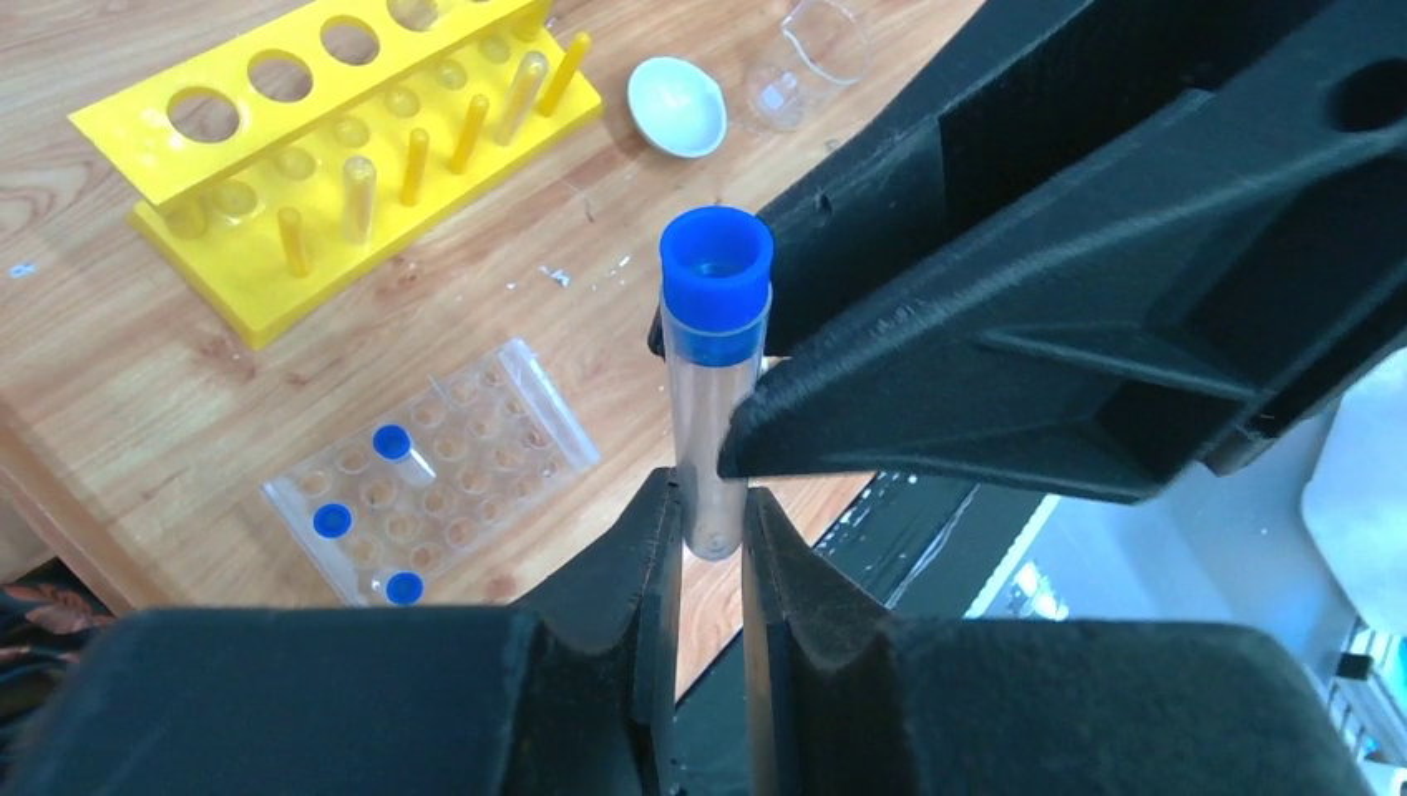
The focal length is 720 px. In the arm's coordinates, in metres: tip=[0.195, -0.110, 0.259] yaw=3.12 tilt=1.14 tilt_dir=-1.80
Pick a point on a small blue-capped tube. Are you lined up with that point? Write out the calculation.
Small blue-capped tube: at (715, 241)
Going straight down, the gripper lands at: (712, 494)
Error right in the picture ≈ -0.031 m
Error up in the picture ≈ 0.020 m
Picture right, in the arm's axes = (cos(yaw), sin(yaw)) = (cos(3.12), sin(3.12)) = (-1.000, 0.022)
Picture up, in the arm's axes = (-sin(yaw), cos(yaw)) = (-0.022, -1.000)
Move = error right * picture right + error up * picture up = -0.031 * (-1.000, 0.022) + 0.020 * (-0.022, -1.000) = (0.031, -0.021) m
Target = tip + move = (0.195, -0.110) + (0.031, -0.021) = (0.226, -0.131) m
Distance to move = sqrt(0.031^2 + (-0.021)^2) = 0.037 m
Lined up (within 0.02 m)? 0.037 >= 0.02, so no
